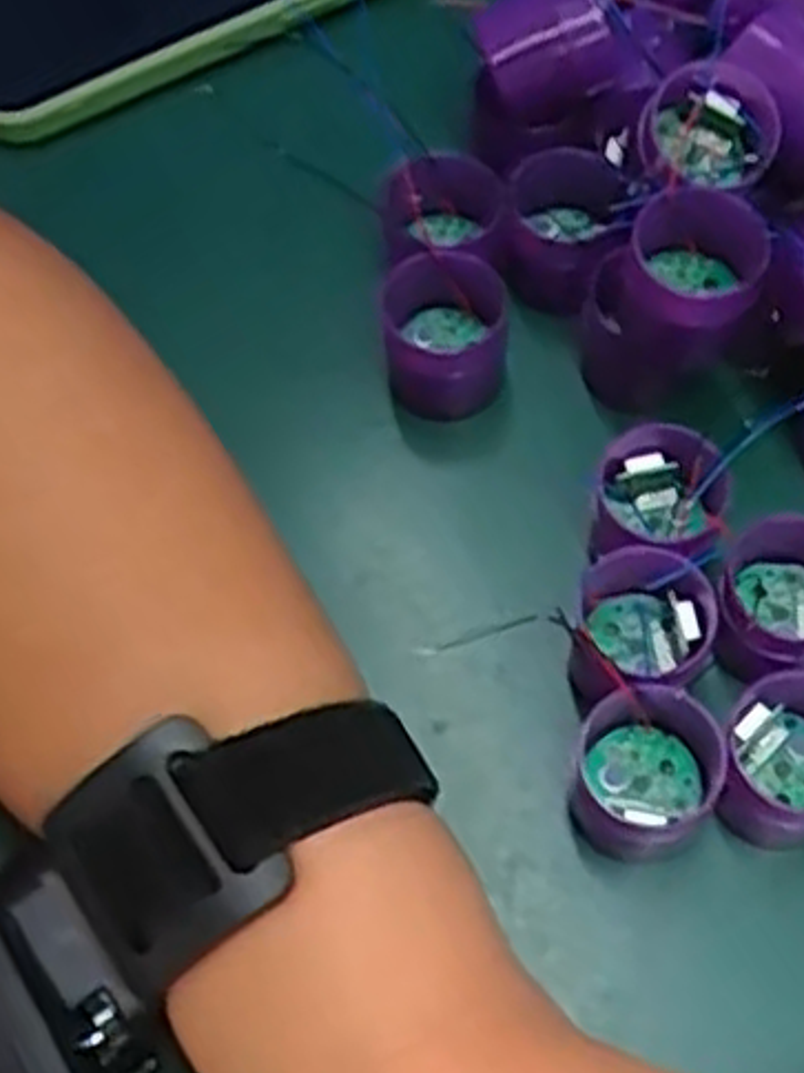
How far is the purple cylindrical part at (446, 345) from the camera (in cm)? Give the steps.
Edges: (444, 251), (444, 422)
Physical size ≈ 4.1 cm
Apparent size = 422 - 251 = 171 px
Focal length ≈ 1340 px
Depth = focal length * physical size / apparent size = 1340 * 4.1 / 171 = 32.1 cm
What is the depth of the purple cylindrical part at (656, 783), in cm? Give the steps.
Edges: (645, 685), (645, 860)
Physical size ≈ 3.6 cm
Apparent size = 860 - 685 = 175 px
Depth = focal length * physical size / apparent size = 1340 * 3.6 / 175 = 27.6 cm
